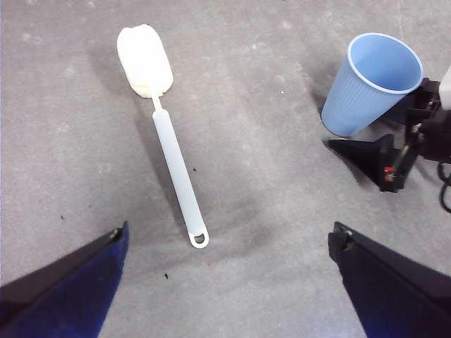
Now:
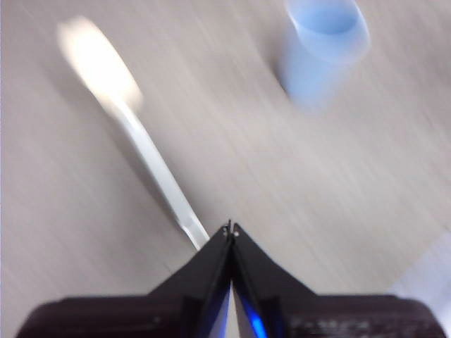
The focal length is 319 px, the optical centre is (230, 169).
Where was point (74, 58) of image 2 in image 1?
[125, 50]
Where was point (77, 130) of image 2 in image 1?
[110, 121]
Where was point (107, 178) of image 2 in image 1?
[128, 176]
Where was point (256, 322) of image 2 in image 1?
on the gripper
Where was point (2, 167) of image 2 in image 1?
[28, 141]
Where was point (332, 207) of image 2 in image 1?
hidden
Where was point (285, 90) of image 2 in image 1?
[325, 127]
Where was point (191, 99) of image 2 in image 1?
[228, 115]
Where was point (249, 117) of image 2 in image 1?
[283, 146]
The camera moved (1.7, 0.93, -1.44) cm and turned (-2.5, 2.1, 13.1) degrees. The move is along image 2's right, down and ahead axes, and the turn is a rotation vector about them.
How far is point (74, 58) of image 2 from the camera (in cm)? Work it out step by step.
Match in image 1: (125, 50)
Lens distortion: small
Without the rotation = (125, 50) rotated by (2.5, -2.1, -13.1) degrees = (83, 61)
Disparity in x = 83 - 74 = 9 px, too small to triangulate
Depth ≈ 37.1 cm
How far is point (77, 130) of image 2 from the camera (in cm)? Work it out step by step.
Match in image 1: (110, 121)
Lens distortion: small
Without the rotation = (110, 121) rotated by (2.5, -2.1, -13.1) degrees = (86, 136)
Disparity in x = 86 - 77 = 9 px, too small to triangulate
Depth ≈ 39.3 cm
